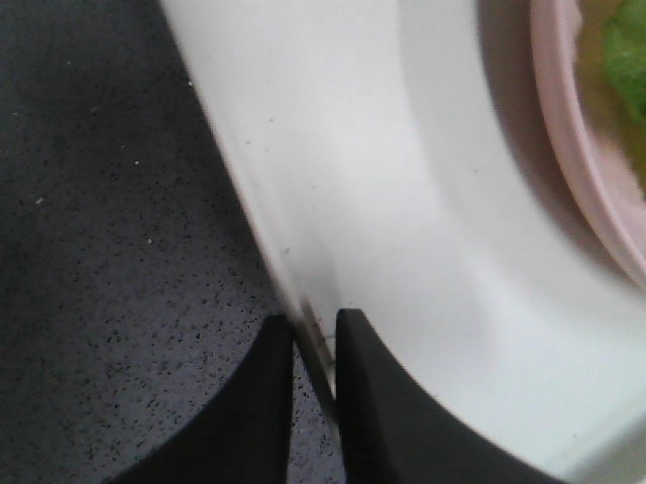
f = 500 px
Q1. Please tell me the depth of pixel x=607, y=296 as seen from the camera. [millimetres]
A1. approx. 159 mm

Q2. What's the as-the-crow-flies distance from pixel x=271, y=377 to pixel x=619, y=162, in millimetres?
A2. approx. 127 mm

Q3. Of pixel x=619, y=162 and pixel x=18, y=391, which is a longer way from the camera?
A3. pixel x=18, y=391

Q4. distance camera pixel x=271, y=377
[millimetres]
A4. approx. 86 mm

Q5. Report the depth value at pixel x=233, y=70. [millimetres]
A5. approx. 127 mm

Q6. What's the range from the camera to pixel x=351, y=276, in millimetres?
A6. approx. 136 mm

